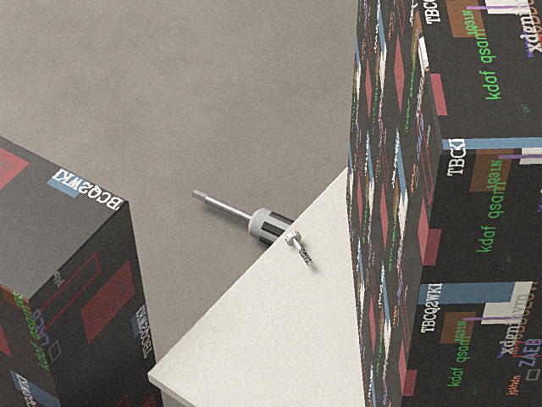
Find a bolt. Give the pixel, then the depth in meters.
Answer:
[295, 242], 0.470 meters

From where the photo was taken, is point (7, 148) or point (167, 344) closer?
point (7, 148)

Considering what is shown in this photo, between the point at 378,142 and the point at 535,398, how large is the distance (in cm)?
9.6

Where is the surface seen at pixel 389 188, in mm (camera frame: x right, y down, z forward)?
(36, -5, 320)

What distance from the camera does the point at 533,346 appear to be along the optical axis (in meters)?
0.282

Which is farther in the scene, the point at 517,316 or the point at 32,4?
the point at 32,4

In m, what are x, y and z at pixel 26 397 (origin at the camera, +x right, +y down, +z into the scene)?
(-0.111, 0.088, 0.477)

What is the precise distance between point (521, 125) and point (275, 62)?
0.523 metres

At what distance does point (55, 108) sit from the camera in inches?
28.17

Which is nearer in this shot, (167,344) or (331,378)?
(331,378)

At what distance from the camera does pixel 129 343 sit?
49.2 cm

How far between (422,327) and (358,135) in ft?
0.513

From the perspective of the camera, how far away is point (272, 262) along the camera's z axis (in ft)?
1.538

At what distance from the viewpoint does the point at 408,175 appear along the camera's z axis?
0.906 ft

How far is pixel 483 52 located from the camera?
0.247m

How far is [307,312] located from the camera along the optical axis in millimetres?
451

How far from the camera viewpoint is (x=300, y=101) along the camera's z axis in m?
0.718

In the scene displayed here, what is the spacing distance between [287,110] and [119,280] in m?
0.283
